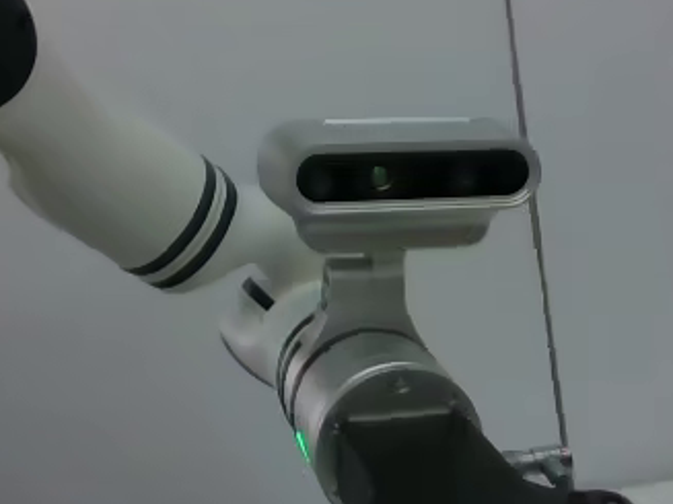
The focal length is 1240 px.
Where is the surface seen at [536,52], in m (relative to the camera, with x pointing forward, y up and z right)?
(0.805, 0.129, 0.129)

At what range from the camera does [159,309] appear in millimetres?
816

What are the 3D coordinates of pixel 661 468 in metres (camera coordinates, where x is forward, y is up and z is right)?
(0.828, -0.146, 0.219)

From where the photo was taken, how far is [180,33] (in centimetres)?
79.9

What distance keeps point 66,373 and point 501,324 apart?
0.285 meters

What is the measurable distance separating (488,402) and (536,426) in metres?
0.036

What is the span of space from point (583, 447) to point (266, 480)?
8.39 inches

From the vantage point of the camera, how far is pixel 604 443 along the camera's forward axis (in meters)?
0.826

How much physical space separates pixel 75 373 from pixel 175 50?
0.218 meters

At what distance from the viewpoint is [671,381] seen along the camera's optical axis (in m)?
0.822

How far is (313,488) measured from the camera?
0.827 metres

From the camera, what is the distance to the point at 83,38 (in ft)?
2.621

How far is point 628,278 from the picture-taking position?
0.817 meters

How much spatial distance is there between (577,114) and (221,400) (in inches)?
11.77

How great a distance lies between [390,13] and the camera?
80.0 cm

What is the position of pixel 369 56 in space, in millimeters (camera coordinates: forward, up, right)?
(802, 125, 21)

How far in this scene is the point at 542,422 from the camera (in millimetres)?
822

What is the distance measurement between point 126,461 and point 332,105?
269mm
